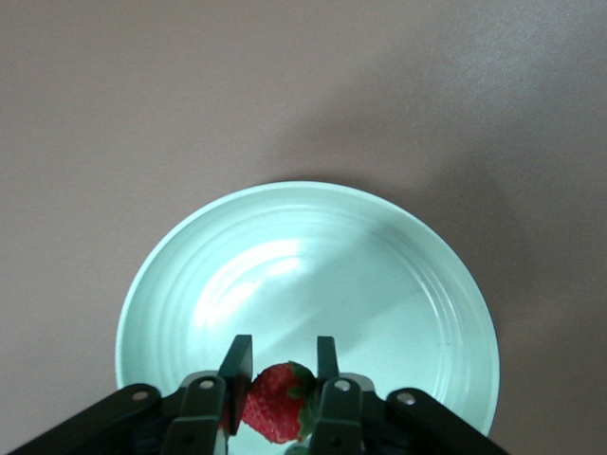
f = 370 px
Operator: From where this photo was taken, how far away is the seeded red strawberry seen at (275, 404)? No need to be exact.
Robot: 13 cm
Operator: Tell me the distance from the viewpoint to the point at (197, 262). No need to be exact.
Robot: 20 cm
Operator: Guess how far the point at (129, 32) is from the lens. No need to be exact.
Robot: 20 cm
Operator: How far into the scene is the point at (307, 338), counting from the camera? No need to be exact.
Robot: 21 cm
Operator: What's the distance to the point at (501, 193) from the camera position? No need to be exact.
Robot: 20 cm
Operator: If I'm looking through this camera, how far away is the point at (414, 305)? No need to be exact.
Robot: 20 cm
